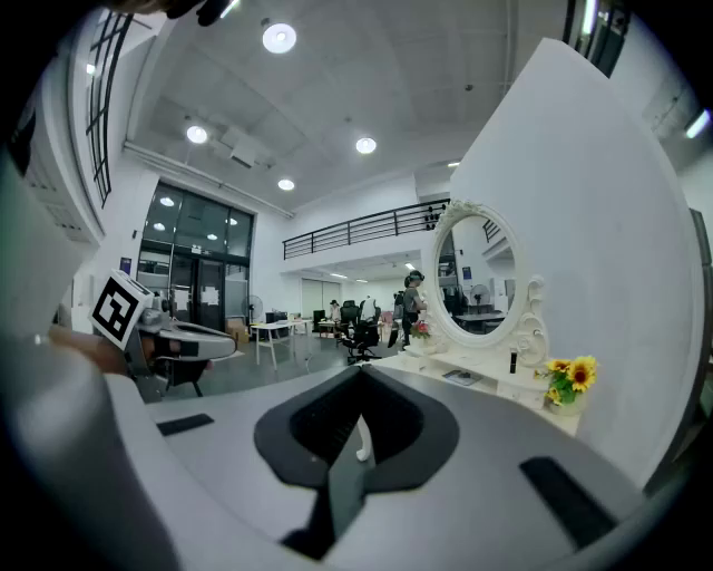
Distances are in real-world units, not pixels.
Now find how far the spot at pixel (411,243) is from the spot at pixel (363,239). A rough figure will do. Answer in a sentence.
The real-world distance between the spot at pixel (363,239) and the spot at pixel (411,243) is approximately 4 feet.
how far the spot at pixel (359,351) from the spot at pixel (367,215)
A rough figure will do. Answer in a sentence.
The vector from the spot at pixel (359,351) to the spot at pixel (367,215) has a length of 12 feet.
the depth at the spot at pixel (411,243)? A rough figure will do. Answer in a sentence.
Relative to the camera, the spot at pixel (411,243) sits at a depth of 14 feet.
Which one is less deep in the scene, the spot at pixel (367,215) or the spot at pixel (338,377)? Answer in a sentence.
The nearer to the camera, of the spot at pixel (367,215) and the spot at pixel (338,377), is the spot at pixel (338,377).
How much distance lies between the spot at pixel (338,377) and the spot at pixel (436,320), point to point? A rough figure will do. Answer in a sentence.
From the spot at pixel (338,377) to the spot at pixel (436,320) it is 3 feet.
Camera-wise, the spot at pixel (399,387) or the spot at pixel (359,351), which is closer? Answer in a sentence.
Comparing the spot at pixel (399,387) with the spot at pixel (359,351), the nearer to the camera is the spot at pixel (399,387).
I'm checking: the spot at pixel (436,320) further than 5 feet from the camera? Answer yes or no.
No
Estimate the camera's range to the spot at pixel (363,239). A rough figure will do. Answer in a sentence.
The estimated depth of the spot at pixel (363,239) from the camera is 16 feet.
